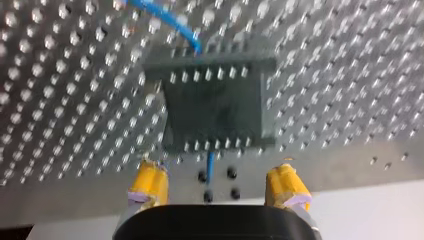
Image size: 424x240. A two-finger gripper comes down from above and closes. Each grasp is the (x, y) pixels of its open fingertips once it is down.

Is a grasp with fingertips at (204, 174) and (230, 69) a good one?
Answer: No

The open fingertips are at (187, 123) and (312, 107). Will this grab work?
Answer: No

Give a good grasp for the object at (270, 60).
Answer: [[147, 91], [280, 80]]

